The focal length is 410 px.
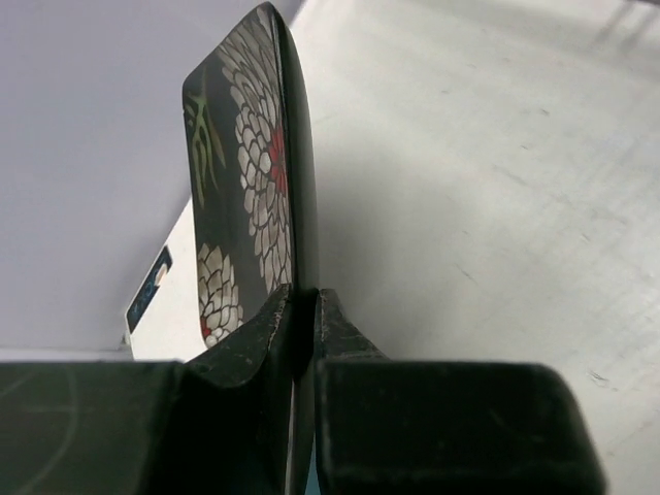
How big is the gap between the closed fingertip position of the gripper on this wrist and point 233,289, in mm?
72

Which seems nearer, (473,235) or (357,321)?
(473,235)

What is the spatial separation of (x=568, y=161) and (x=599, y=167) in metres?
0.013

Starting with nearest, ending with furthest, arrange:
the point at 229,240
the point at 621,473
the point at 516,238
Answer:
the point at 621,473 → the point at 516,238 → the point at 229,240

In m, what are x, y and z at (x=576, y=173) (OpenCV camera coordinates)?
(0.112, -0.034, 0.177)

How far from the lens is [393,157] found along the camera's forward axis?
25.0cm

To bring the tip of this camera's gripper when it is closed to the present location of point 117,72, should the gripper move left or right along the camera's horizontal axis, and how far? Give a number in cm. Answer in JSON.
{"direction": "left", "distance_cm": 16.5}

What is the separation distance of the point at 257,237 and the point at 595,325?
147 millimetres

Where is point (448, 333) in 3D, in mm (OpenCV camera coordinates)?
(63, 41, 202)

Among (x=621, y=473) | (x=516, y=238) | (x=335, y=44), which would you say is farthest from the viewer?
(x=335, y=44)

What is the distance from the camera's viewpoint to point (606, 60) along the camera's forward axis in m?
0.178

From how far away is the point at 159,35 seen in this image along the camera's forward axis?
0.331 m

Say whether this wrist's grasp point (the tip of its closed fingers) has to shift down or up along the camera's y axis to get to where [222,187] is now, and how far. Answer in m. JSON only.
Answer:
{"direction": "up", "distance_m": 0.051}

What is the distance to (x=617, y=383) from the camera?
5.97 inches

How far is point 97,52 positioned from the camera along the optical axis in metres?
0.317

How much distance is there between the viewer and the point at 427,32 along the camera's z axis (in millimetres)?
252

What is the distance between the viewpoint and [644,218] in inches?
6.17

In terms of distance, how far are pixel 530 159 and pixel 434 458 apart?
19.6 cm

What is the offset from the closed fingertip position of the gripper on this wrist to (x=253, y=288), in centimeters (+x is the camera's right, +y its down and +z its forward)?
(-2.7, 0.1, 4.3)

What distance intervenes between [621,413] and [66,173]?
423mm

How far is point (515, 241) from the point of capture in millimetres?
189

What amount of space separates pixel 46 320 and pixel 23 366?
491 millimetres

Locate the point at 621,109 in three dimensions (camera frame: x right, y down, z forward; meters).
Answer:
(0.127, -0.060, 0.170)

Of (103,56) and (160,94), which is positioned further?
(160,94)

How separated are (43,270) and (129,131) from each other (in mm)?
172

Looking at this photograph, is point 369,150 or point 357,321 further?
point 369,150

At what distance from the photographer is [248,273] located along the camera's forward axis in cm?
19.7
